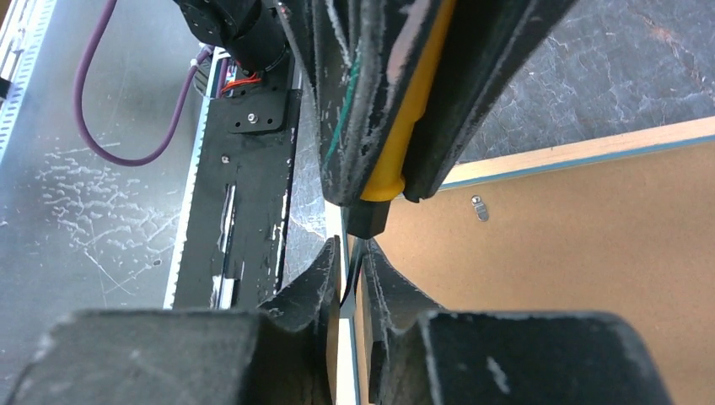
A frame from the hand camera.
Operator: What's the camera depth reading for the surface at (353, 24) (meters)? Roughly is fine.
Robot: 0.06
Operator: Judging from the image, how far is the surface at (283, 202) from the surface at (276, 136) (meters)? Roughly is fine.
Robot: 0.08
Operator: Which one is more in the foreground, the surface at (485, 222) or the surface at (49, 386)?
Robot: surface at (49, 386)
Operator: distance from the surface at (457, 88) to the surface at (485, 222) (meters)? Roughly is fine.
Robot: 0.24
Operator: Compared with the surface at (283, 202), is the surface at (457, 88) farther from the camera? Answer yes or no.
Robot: no
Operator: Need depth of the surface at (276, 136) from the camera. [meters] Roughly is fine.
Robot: 0.39
